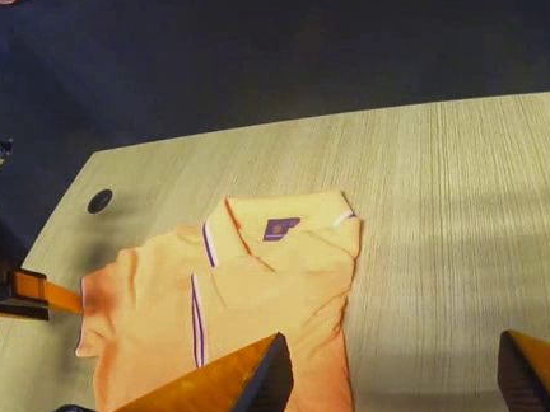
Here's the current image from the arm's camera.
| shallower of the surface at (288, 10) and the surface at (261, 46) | the surface at (288, 10) |
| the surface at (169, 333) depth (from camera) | 15.5 inches |
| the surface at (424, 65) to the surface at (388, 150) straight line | 4.8 inches |
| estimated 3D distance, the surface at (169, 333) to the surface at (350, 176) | 10.8 inches |
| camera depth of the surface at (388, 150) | 17.6 inches |
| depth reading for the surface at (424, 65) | 16.4 inches |
